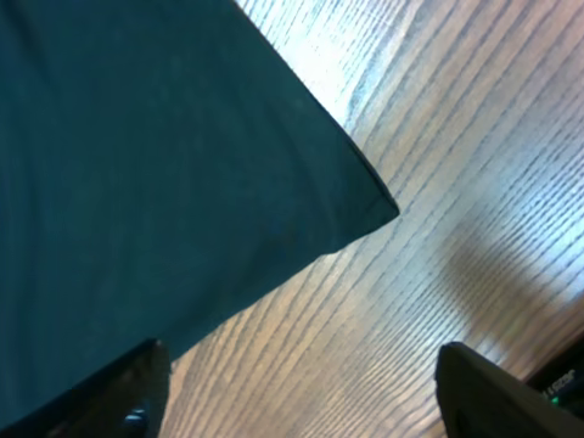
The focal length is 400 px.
Question: Measure how far the surface at <155, 146> and the surface at <51, 187> are from each other. Use centimeters. Format: JSON
Answer: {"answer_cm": 9.1}

Question: The surface at <51, 187> or the surface at <239, 43>: which one is farther away from the camera? Format: JSON
Answer: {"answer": "surface at <51, 187>"}

Question: The surface at <155, 146> is less than 11 cm from camera, true? Format: JSON
Answer: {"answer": false}

